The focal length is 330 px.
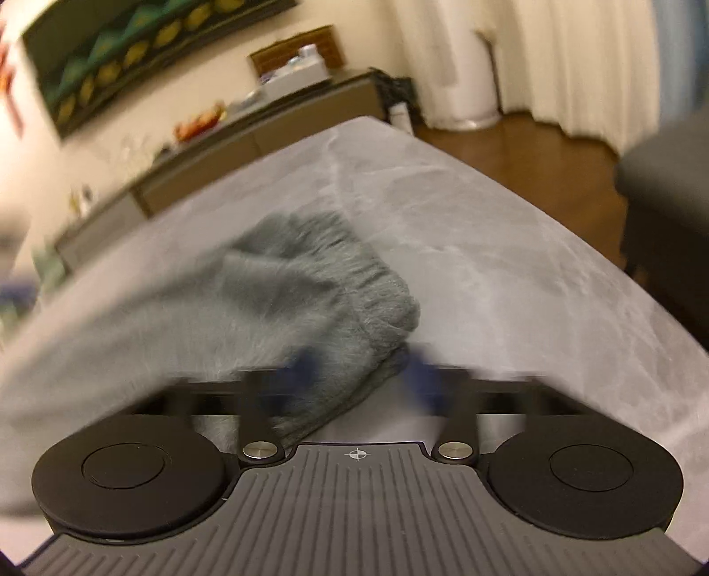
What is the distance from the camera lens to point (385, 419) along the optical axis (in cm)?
14.6

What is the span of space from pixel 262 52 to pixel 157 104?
0.62 metres

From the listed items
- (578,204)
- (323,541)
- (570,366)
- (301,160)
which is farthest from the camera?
(578,204)

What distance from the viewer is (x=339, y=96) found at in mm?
1297

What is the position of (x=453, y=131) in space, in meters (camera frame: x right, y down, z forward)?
(0.507, -0.867, 1.635)

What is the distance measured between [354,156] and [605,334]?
13.54 inches

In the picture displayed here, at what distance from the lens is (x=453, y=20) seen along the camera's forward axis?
3.788 ft

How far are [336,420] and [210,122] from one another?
1.55m

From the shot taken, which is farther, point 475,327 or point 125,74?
point 125,74

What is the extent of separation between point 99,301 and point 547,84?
6.166 ft

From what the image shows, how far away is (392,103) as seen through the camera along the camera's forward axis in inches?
60.31

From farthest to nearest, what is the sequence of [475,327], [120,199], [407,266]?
[120,199]
[407,266]
[475,327]

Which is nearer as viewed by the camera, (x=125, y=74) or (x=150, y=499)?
(x=150, y=499)

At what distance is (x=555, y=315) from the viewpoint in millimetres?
162

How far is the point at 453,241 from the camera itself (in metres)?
0.23

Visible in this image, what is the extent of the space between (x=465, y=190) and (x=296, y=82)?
1.31 metres

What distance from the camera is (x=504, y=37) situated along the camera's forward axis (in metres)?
1.17

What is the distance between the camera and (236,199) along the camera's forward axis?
0.42 metres

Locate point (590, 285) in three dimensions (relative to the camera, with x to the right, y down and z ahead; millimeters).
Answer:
(139, -2, 166)

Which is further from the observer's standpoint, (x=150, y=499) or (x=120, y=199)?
(x=120, y=199)

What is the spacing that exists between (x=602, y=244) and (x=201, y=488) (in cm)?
113.0

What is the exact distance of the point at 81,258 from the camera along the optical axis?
49.26 inches

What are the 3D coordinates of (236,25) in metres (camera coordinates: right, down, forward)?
(-0.615, -1.286, 1.144)
